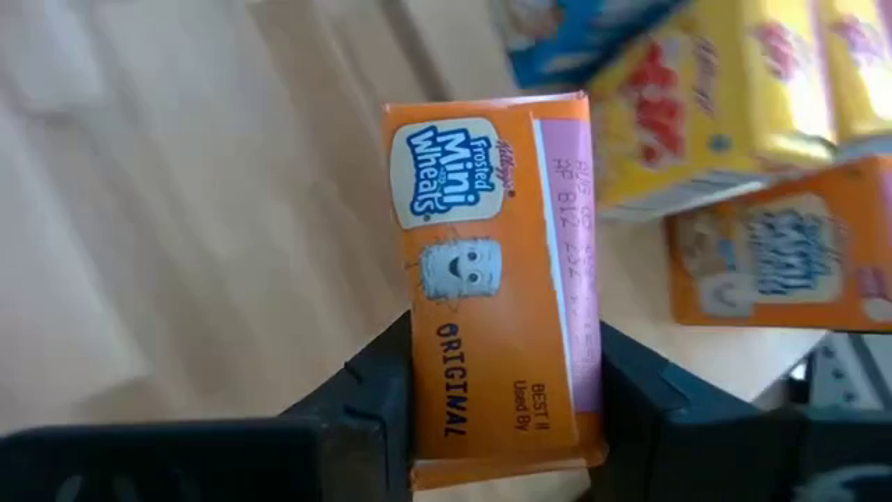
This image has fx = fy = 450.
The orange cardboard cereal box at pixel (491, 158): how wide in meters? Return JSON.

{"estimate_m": 0.031}

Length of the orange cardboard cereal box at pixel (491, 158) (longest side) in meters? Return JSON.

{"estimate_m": 0.063}

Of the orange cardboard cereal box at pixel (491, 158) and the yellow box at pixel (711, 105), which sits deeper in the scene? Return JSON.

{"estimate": "yellow box"}

